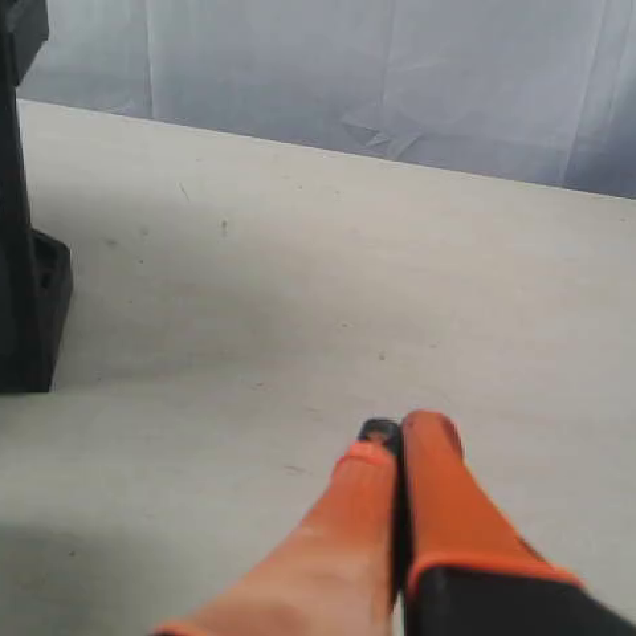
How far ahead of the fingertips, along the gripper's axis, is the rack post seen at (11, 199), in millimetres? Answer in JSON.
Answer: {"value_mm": 177}
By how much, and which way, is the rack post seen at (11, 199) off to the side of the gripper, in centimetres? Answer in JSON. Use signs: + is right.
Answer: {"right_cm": -17}
